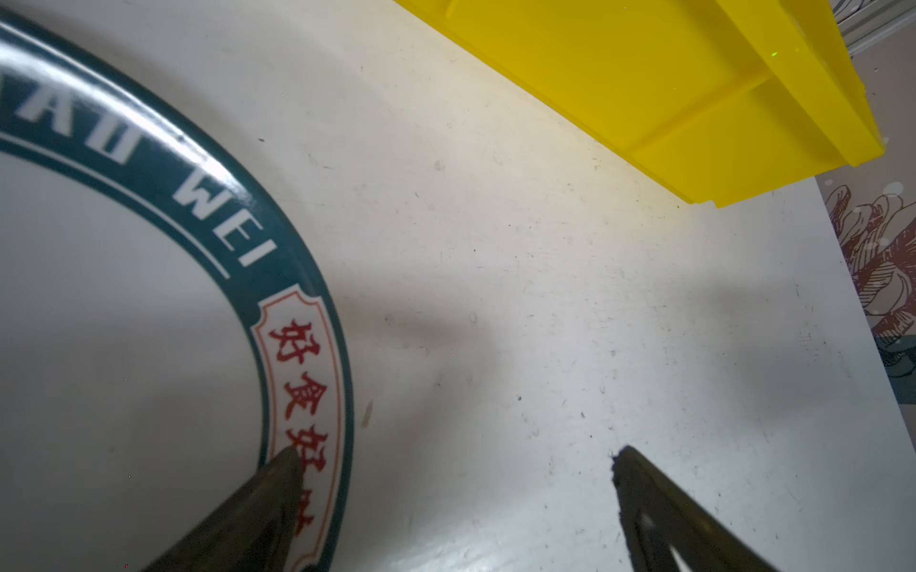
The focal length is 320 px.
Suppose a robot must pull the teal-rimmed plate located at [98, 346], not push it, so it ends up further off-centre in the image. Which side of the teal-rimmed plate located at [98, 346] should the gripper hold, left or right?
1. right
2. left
2. left
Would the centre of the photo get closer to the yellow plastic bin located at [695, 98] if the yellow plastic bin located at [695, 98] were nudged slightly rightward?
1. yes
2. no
2. no
